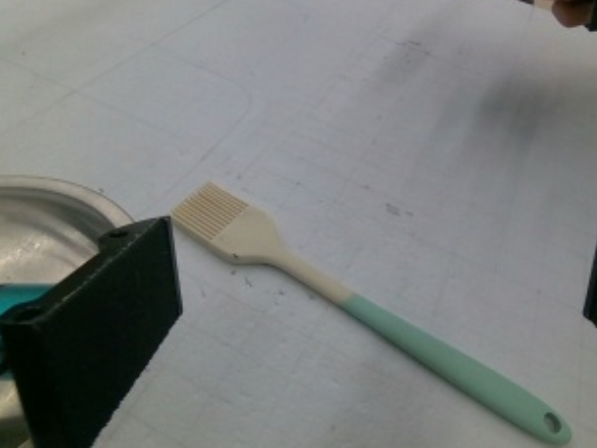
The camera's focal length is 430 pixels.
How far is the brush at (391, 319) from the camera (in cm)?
19.5
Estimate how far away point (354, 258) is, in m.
0.217
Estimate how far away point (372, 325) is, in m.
0.190
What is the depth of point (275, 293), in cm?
19.8
